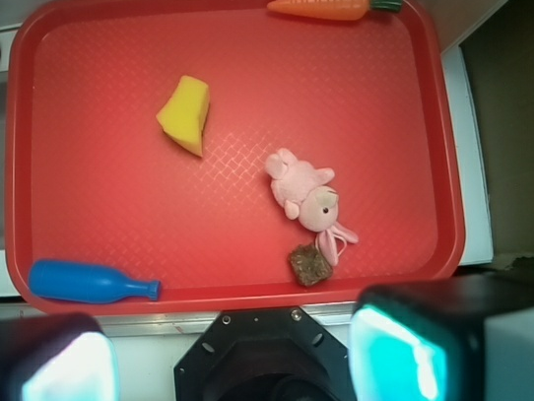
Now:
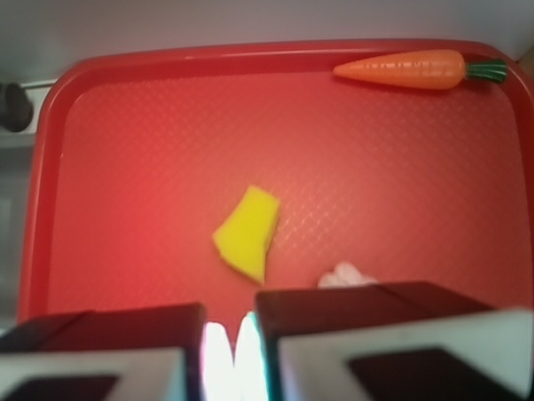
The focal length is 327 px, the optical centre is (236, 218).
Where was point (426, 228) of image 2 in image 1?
[345, 127]
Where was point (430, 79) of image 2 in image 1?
[342, 11]
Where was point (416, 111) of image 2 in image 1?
[333, 38]
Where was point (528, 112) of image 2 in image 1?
[420, 35]
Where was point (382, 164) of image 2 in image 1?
[309, 79]
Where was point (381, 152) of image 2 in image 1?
[308, 70]
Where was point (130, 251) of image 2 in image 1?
[105, 163]
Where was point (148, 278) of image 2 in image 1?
[122, 183]
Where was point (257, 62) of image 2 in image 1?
[204, 0]
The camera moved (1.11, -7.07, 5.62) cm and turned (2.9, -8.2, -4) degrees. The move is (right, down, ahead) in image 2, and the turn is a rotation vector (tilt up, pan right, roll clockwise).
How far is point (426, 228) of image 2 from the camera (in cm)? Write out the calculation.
Match in image 1: (345, 127)
Lens distortion: small
With the camera's turn undone = (345, 127) rotated by (-2.9, 8.2, 4) degrees = (404, 149)
Shift in y = 149 - 228 = -79 px
Pixels from centre = 149 - 218 = -69 px
Depth = (focal length * move down - pixels from centre * move ahead) / shift = (327 * (-7.07) - (-69) * 5.62) / (-79) = (-2311.89 - (-387.78)) / (-79) = -1924.11 / (-79) = 24.4 cm
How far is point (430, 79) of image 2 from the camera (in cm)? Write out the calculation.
Match in image 1: (342, 11)
Lens distortion: too large to triangulate
Depth ~ 24.4 cm
